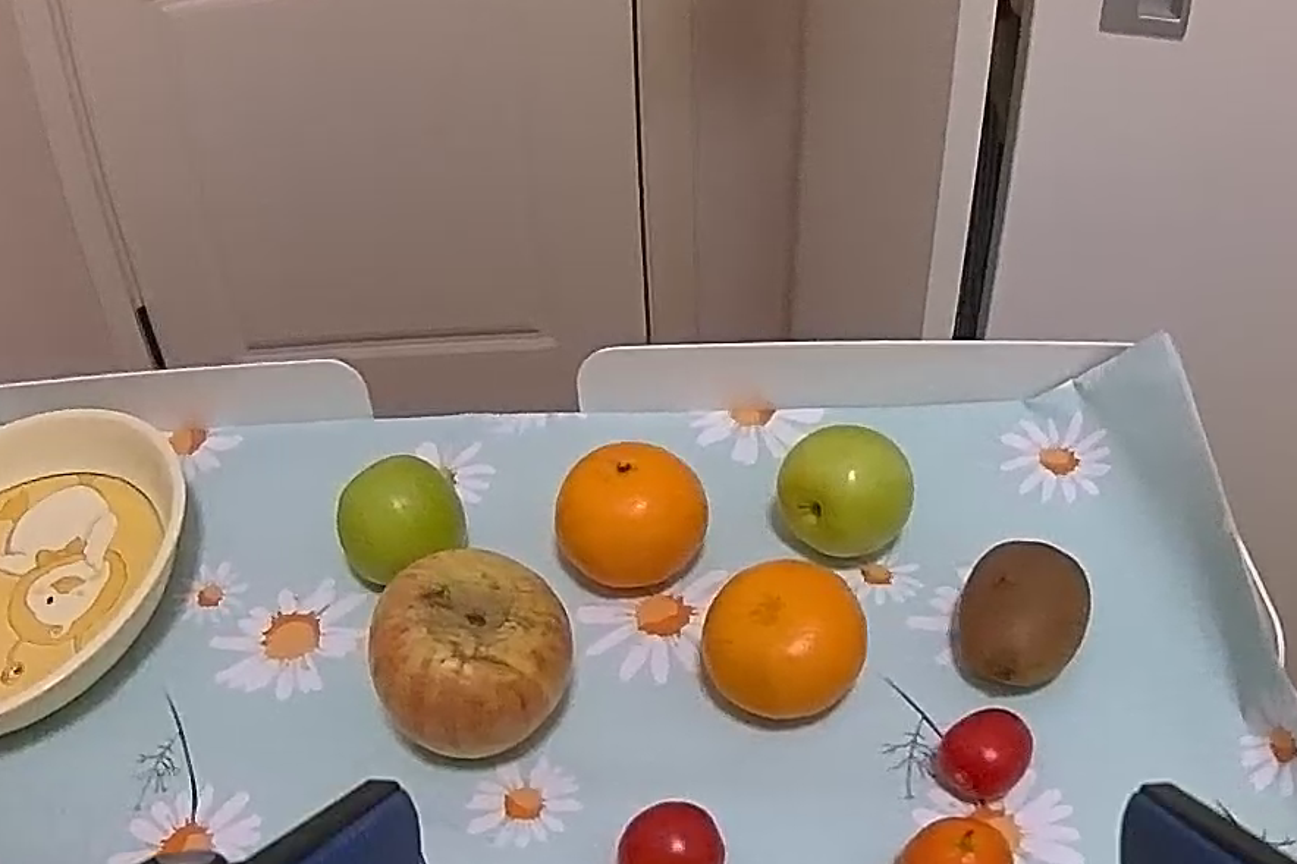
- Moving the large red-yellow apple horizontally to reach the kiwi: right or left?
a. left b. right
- b. right
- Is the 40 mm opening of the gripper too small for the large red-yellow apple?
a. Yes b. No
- a. Yes
